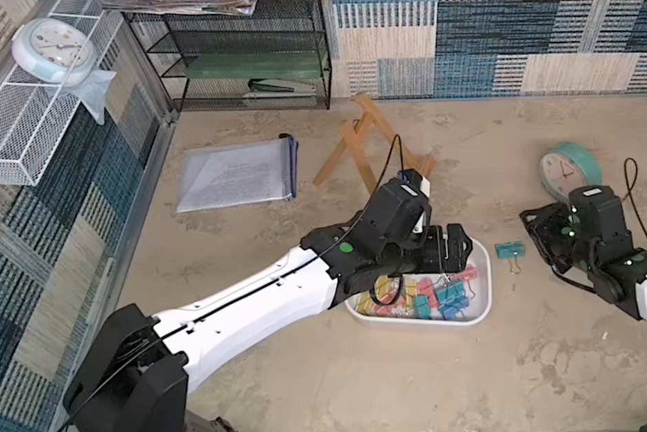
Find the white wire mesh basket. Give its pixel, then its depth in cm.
(12, 140), 71.4 cm
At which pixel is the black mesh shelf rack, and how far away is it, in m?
(275, 56), 1.122 m
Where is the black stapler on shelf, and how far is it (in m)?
(260, 85), 1.128 m
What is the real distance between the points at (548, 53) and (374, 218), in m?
0.72
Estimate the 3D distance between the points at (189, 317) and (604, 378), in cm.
67.4
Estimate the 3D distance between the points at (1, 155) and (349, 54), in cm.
66.1
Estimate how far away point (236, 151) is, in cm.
114.2
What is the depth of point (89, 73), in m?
0.79
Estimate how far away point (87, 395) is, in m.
0.45
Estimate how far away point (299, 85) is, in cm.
110.4
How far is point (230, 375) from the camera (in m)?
0.85
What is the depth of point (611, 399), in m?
0.82
